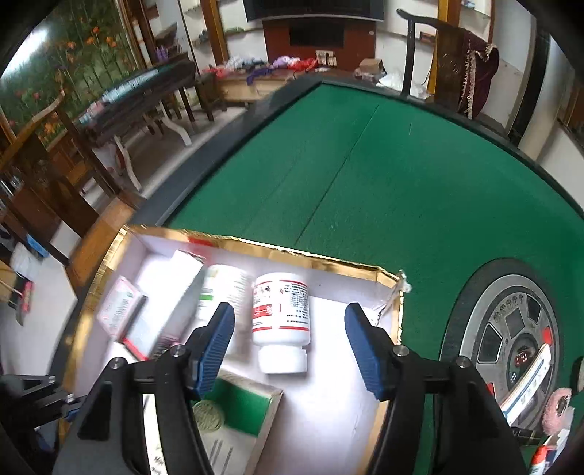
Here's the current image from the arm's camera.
Q: So how far away from us is the surface at [292, 106] in this picture? Tell me briefly.
A: It's about 12.7 inches away.
Q: So how far away from us is the surface at [182, 152] in this picture? Tell me briefly.
A: It's about 61.8 inches away.
Q: So how far away from us is the surface at [356, 95] in this picture? Tell me briefly.
A: It's about 13.4 inches away.
